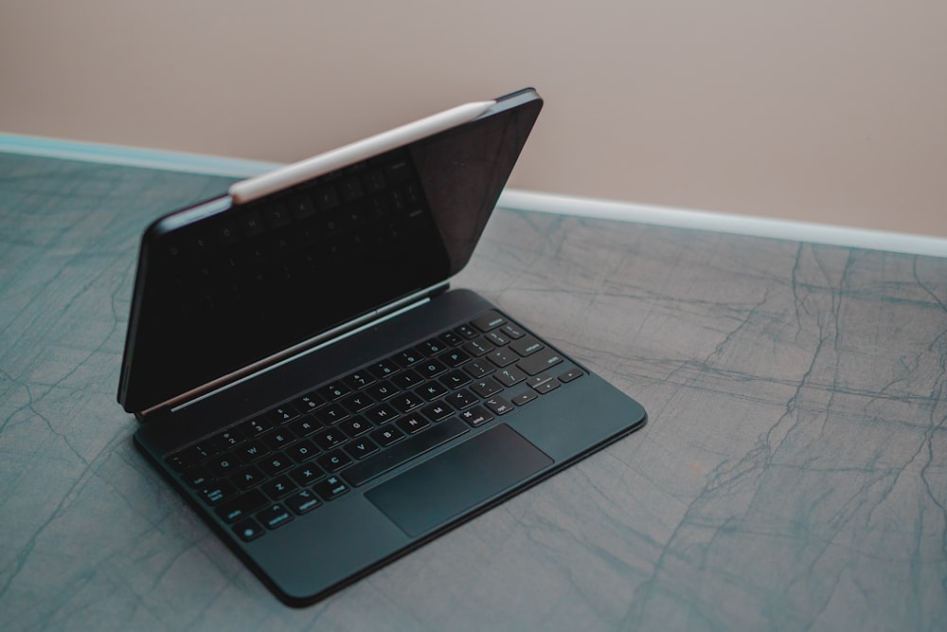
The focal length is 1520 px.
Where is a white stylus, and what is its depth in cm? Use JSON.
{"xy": [354, 153], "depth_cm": 79.5}
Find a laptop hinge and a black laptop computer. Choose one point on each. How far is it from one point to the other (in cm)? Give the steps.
Laptop hinge: at (294, 352), depth ~ 91.6 cm
Black laptop computer: at (349, 354), depth ~ 92.1 cm
Offset across the image ~ 3.3 cm
Depth offset = 92.1 - 91.6 = 0.5 cm
Straight-line distance = sqrt(offset across the image**2 + depth offset**2) = sqrt(3.3**2 + 0.5**2) = 3.3 cm
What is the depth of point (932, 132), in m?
1.017
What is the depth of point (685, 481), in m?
0.848
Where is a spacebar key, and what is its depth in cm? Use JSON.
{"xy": [403, 451], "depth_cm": 85.0}
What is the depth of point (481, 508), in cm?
82.4
